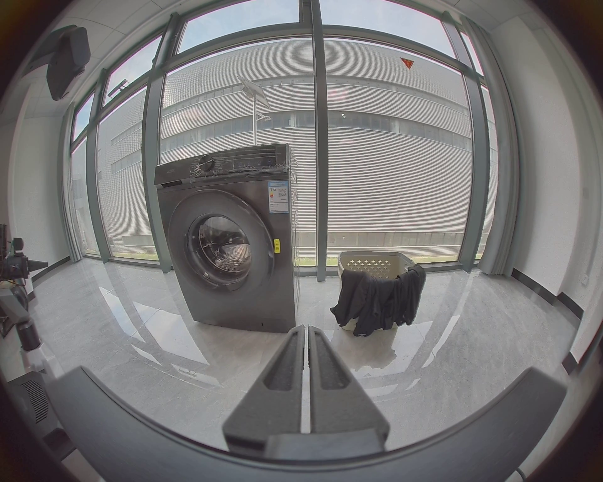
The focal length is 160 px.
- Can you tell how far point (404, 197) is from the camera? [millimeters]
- 1133 millimeters
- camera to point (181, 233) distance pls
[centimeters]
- 56.8 centimeters
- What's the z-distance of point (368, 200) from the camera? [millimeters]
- 1158 millimeters
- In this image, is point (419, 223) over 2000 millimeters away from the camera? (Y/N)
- N
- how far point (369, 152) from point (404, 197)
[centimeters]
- 44.6 centimeters
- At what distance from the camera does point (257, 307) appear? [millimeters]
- 685 millimeters
